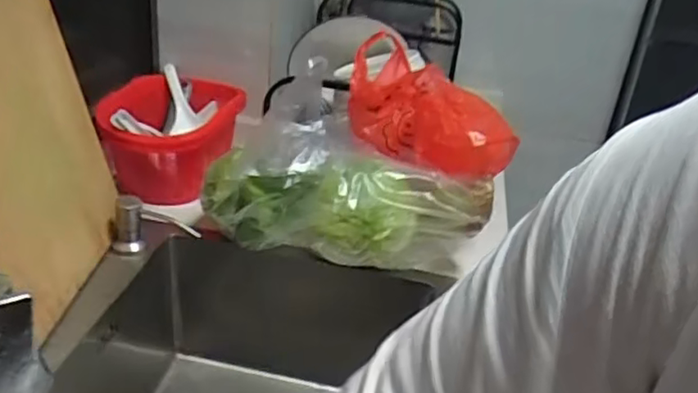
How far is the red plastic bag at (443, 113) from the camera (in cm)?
78.6
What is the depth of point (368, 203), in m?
0.702
